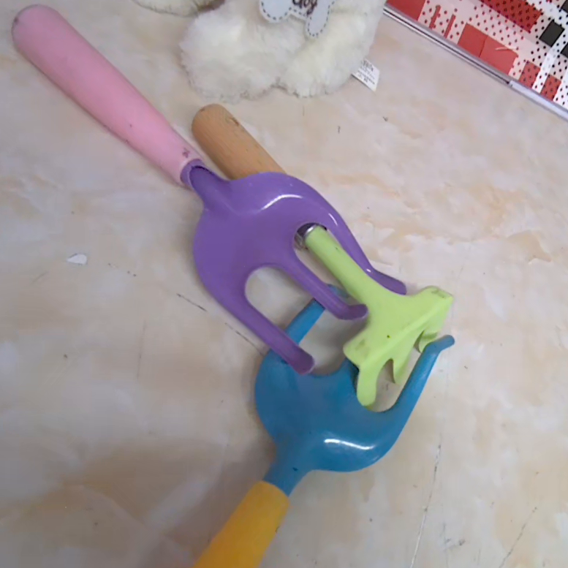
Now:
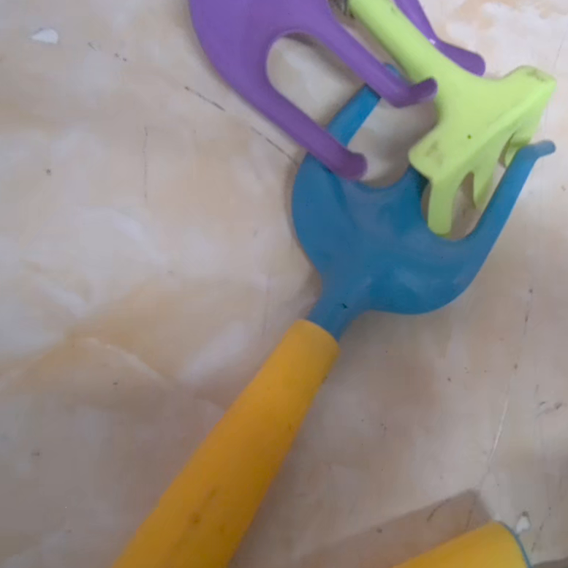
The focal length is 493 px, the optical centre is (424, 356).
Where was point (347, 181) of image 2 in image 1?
[298, 372]
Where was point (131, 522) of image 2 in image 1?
out of view
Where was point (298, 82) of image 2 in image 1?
[264, 291]
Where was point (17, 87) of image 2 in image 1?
[51, 294]
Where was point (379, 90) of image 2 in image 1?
[324, 304]
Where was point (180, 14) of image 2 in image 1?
[181, 244]
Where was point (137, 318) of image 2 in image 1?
[120, 469]
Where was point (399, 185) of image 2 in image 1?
[337, 373]
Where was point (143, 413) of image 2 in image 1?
[115, 549]
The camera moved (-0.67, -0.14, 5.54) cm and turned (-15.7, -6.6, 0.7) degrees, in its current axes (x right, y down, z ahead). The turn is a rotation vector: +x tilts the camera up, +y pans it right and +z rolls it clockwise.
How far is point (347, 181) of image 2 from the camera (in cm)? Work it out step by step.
Match in image 1: (298, 372)
Lens distortion: small, but non-square pixels can throw off triangulation
Estimated depth ≈ 17.1 cm
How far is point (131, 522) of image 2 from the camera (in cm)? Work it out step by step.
Match in image 1: out of view, so can't triangulate
Estimated depth ≈ 13.8 cm
